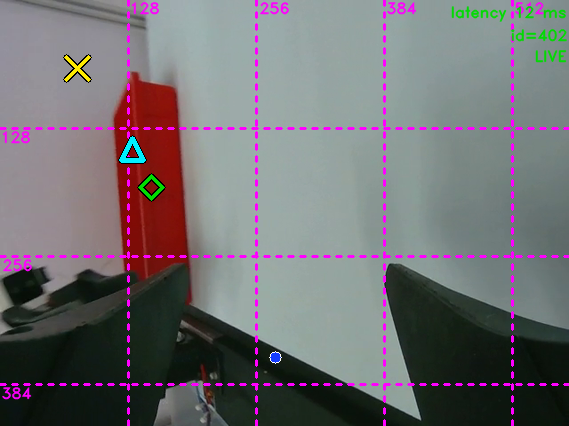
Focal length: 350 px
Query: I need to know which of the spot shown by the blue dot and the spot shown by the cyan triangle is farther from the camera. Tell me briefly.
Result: The spot shown by the cyan triangle, I'd say.
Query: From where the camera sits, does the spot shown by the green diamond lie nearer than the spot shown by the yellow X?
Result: yes
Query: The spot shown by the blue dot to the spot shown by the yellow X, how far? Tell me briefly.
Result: It's about 0.804 m.
